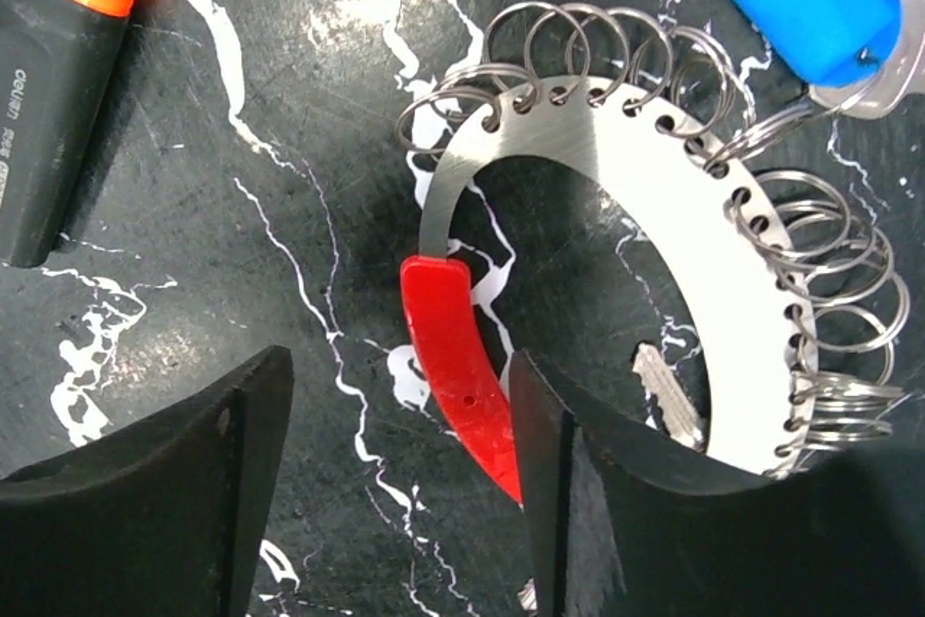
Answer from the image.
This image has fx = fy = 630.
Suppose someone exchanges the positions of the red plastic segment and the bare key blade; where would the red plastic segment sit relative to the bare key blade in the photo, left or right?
right
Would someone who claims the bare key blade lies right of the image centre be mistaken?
no
